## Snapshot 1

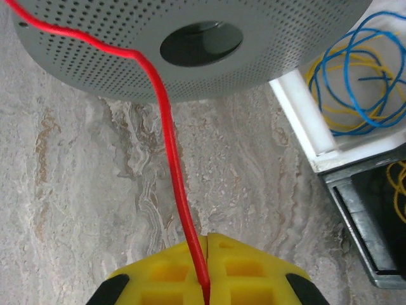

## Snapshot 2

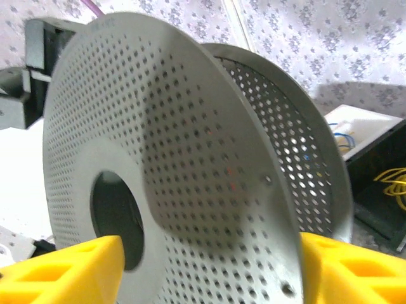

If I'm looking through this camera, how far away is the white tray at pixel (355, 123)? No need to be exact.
Looks like 47 centimetres.
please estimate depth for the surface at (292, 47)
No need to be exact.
That's 68 centimetres.
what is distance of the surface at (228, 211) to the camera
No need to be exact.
About 8 centimetres.
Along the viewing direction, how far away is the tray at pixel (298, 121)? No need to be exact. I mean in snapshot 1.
Around 24 centimetres.
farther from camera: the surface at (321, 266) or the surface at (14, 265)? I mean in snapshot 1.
I'd go with the surface at (321, 266).
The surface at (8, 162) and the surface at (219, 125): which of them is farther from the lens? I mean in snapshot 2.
Farther: the surface at (8, 162)
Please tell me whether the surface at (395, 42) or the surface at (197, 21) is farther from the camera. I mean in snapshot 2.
The surface at (197, 21), by depth.
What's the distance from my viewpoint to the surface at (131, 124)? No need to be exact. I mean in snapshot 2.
That's 11 centimetres.
